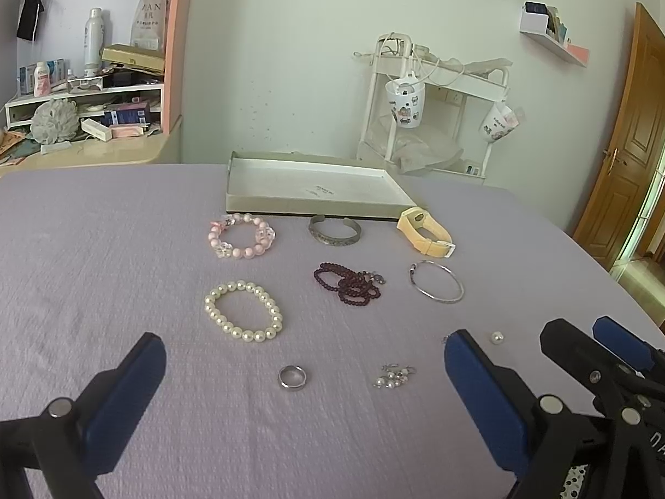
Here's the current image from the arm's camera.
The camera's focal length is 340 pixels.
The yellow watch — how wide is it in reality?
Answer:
9 cm
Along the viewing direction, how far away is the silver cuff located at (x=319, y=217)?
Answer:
45 cm
